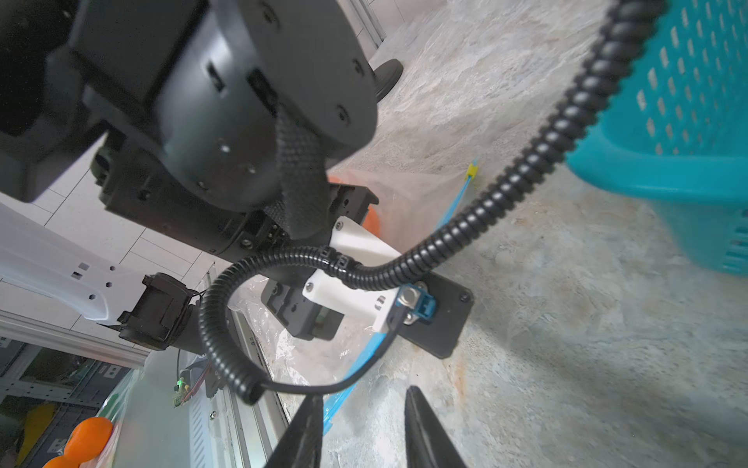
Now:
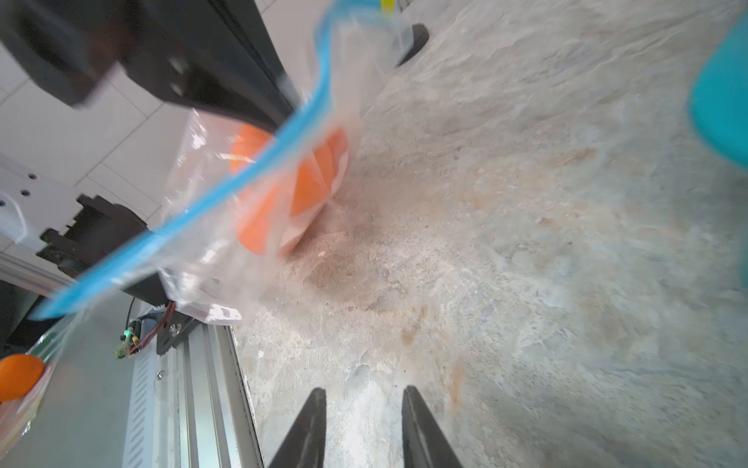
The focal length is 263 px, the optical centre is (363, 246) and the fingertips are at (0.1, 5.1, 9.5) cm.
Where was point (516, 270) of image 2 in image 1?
[500, 269]
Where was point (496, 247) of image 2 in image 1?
[481, 252]
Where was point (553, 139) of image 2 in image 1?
[518, 146]
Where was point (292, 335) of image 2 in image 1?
[320, 361]
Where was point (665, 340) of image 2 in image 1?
[628, 309]
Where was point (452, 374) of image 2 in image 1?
[456, 370]
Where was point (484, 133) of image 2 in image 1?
[460, 150]
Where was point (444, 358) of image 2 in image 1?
[448, 358]
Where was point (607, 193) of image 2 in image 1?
[568, 187]
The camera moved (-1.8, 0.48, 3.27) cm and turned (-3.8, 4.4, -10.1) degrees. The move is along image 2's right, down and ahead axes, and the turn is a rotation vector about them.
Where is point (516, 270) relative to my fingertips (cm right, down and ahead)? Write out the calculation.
Match in image 1: (500, 269)
Lens distortion: small
Corrected for the turn = (500, 269) rotated by (3.8, -4.4, 10.1) degrees = (470, 272)
Parallax in x = 470 - 516 = -46 px
Pixels from centre = 470 - 363 = 107 px
Depth = (focal length * move right - pixels from centre * move ahead) / parallax = (263 * (-1.8) - 107 * 3.27) / (-46) = (-473.4 - 349.89) / (-46) = -823.29 / (-46) = 17.9 cm
Right of the camera: about 10.5 cm
Down from the camera: about 1.5 cm
Offset = (right, down, depth) - fingertips = (10.5, 1.5, 17.9) - (0.1, 5.1, 9.5) = (10.4, -3.6, 8.4) cm
If I closed now, would that point be between the fingertips? no
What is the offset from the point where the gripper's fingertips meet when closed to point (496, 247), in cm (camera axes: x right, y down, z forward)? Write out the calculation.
Match in image 1: (481, 252)
Lens distortion: small
Corrected for the turn = (481, 252) rotated by (3.8, -4.4, 10.1) degrees = (456, 253)
Parallax in x = 456 - 496 = -40 px
Pixels from centre = 456 - 363 = 93 px
Depth = (focal length * move right - pixels from centre * move ahead) / parallax = (263 * (-1.8) - 93 * 3.27) / (-40) = (-473.4 - 304.11) / (-40) = -777.51 / (-40) = 19.4 cm
Right of the camera = (x - centre x) * depth / focal length = (496 - 363) * 19.4 / 263 = 9.8 cm
Down from the camera = (y - centre y) * depth / focal length = (247 - 246) * 19.4 / 263 = 0.1 cm
Offset = (right, down, depth) - fingertips = (9.8, 0.1, 19.4) - (0.1, 5.1, 9.5) = (9.7, -5.0, 9.9) cm
If I closed now, would that point be between the fingertips? no
